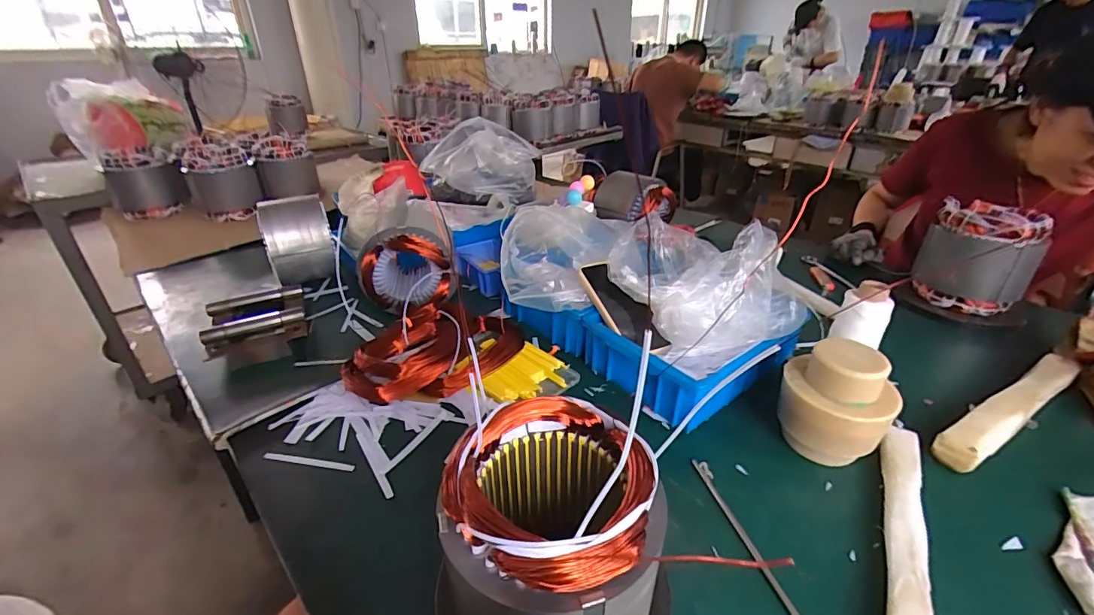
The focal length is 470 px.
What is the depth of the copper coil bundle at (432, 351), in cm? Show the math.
Opposite edges: (362, 397), (502, 318)
Actual span ≈ 23.3 cm
Span in pixels = √((502 − 362)² + (397 − 318)²) = 161 px
Distance from the camera = focal length × actual span / span in pixels = 470 × 23.3 / 161 = 68.0 cm
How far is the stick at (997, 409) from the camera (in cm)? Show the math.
Opposite edges: (941, 463), (1072, 360)
Actual span ≈ 21.2 cm
Span in pixels = √((1072 − 941)² + (463 − 360)²) = 167 px
Distance from the camera = focal length × actual span / span in pixels = 470 × 21.2 / 167 = 59.7 cm
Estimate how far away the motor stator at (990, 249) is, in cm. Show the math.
Opposite edges: (923, 239), (1037, 269)
Actual span ≈ 21.0 cm
Span in pixels = √((1037 − 923)² + (269 − 239)²) = 118 px
Distance from the camera = focal length × actual span / span in pixels = 470 × 21.0 / 118 = 83.6 cm
